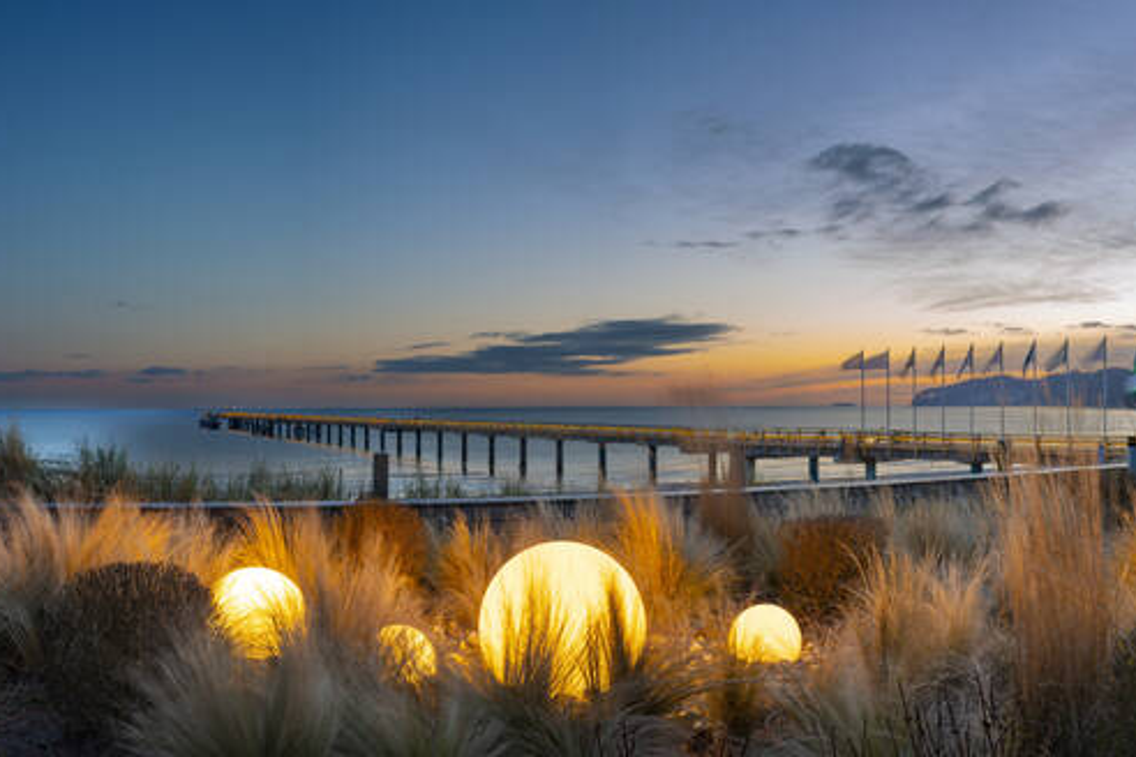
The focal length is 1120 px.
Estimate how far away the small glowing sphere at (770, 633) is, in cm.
441.0
